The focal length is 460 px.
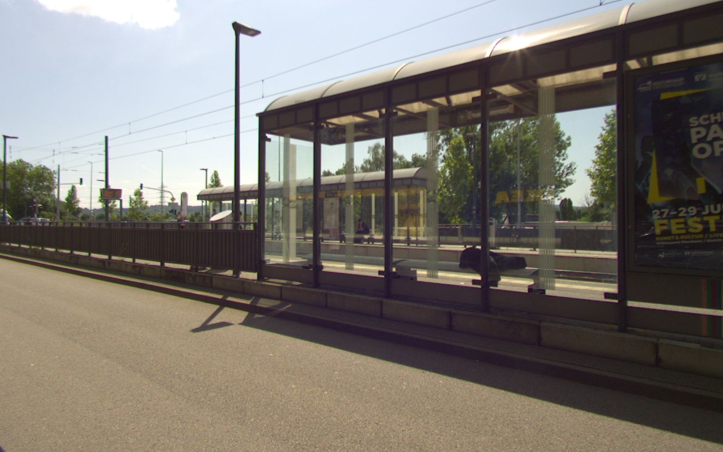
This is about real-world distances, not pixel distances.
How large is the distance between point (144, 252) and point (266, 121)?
4854 mm

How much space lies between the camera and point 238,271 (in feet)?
26.8

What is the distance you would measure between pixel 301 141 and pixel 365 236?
13.7 metres

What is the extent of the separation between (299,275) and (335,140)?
3068mm

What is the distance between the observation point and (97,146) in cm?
4125

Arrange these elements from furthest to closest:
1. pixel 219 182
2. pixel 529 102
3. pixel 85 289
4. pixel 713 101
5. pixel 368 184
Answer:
pixel 219 182 > pixel 368 184 > pixel 85 289 > pixel 529 102 > pixel 713 101

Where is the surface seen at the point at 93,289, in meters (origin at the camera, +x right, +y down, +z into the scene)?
(-5.64, 1.30, 9.61)

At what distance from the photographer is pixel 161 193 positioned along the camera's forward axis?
72.0 metres

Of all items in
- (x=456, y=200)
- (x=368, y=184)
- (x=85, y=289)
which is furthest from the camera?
(x=456, y=200)

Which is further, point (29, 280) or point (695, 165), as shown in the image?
point (29, 280)

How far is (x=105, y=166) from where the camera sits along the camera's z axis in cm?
4175

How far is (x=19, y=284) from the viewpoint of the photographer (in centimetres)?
1040

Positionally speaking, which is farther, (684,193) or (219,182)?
(219,182)

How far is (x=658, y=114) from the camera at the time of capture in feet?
14.0

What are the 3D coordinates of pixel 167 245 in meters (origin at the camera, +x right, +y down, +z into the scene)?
(-4.18, 0.42, 9.88)

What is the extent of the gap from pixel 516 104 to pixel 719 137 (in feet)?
10.5

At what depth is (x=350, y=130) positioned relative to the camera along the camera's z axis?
7.66 metres

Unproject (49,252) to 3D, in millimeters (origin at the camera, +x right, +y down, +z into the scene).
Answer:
(-10590, 890, 15395)

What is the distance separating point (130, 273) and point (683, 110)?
35.1 ft

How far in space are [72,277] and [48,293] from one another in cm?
287

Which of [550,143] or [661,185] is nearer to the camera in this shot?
[661,185]

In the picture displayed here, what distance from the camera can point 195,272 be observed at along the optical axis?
9.34m

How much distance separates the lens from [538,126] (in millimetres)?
4858
